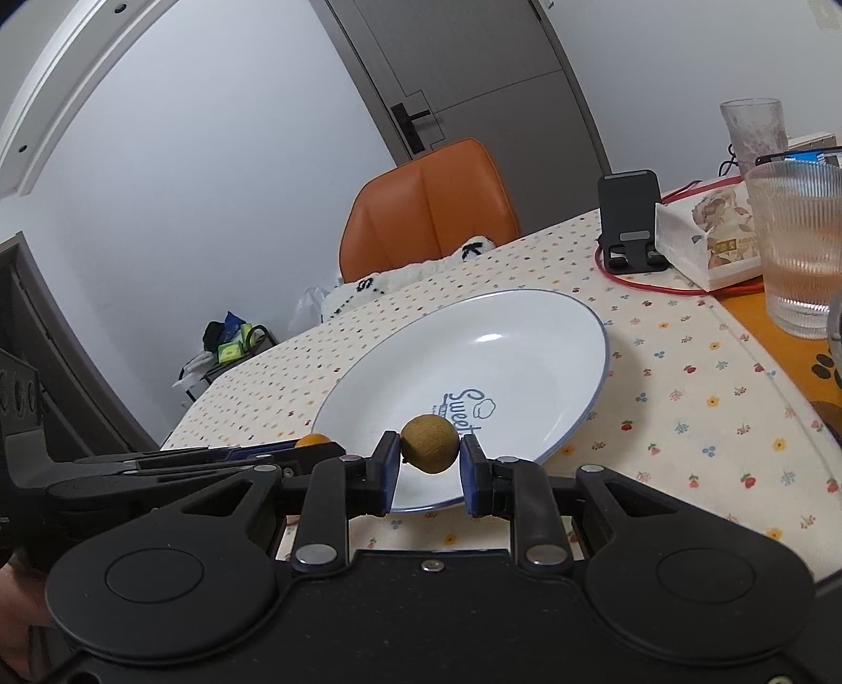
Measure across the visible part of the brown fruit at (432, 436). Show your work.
Real size ~ 1.9 cm
Endpoints: (416, 466), (443, 418)
Size in pixels = sqrt((443 - 416)**2 + (466 - 418)**2) = 55 px
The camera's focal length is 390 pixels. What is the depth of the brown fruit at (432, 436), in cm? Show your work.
Distance = focal length * real size / size in pixels = 390 * 1.9 / 55 = 13.5 cm
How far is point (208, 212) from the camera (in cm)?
167.3
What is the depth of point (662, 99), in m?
0.823
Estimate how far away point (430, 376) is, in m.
0.315
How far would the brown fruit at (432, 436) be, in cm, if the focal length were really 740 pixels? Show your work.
Distance = focal length * real size / size in pixels = 740 * 1.9 / 55 = 25.6 cm
